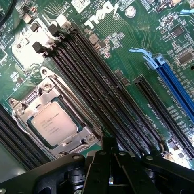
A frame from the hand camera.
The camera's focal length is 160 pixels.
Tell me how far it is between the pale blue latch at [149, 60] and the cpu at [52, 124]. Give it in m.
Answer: 0.113
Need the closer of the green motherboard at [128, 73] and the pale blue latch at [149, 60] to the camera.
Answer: pale blue latch
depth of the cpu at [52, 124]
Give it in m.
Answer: 0.167
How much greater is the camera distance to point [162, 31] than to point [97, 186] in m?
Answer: 0.054
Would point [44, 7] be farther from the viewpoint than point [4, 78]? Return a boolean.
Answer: false
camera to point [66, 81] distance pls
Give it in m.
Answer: 0.155
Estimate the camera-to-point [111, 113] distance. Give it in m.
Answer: 0.153
